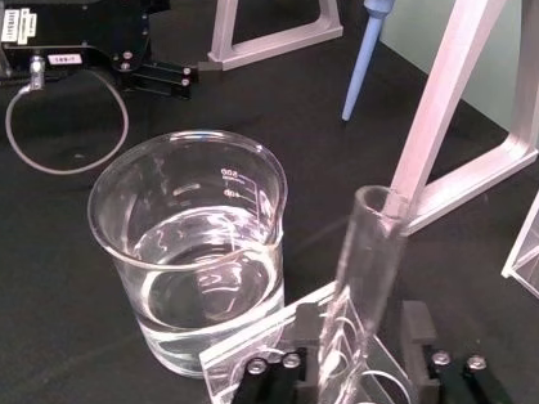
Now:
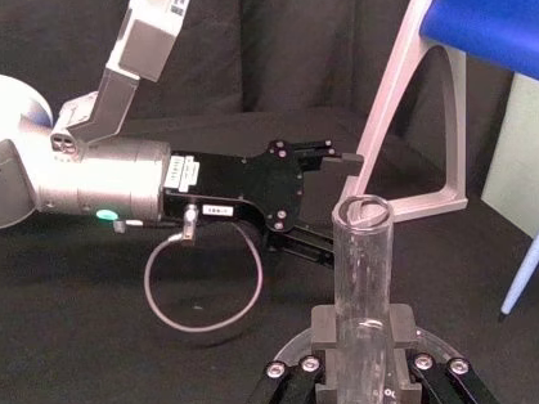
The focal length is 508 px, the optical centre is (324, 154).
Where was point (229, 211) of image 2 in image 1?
[77, 59]
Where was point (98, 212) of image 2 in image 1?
out of view
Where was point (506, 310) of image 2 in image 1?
[345, 117]
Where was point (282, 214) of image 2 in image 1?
[128, 54]
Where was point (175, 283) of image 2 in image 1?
[56, 137]
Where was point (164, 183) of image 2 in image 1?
[0, 37]
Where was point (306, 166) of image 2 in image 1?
[154, 6]
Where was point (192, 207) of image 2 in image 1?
[37, 59]
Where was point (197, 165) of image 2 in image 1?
[34, 16]
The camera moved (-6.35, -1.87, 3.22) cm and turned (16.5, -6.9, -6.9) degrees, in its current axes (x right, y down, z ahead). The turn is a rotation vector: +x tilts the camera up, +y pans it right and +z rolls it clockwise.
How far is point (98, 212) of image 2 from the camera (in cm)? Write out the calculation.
Match in image 1: out of view, so can't triangulate
Depth ~ 34.3 cm
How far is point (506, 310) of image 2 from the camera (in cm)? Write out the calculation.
Match in image 1: (345, 117)
Lens distortion: small
Without the rotation = (345, 117) rotated by (-16.5, 6.9, 6.9) degrees = (404, 272)
Disparity in x = 404 - 506 = -102 px
Pixels from centre = 404 - 324 = 80 px
Depth = (focal length * move right - pixels from centre * move ahead) / disparity = (508 * (-6.35) - 80 * 3.22) / (-102) = (-3225.8 - 257.6) / (-102) = -3483.4 / (-102) = 34.2 cm
